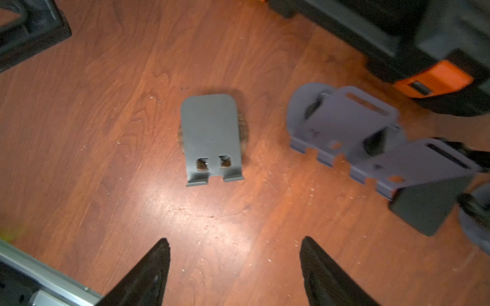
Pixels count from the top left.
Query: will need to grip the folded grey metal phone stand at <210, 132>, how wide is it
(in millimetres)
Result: 71 mm
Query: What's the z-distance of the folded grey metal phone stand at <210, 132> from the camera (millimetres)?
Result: 209 mm
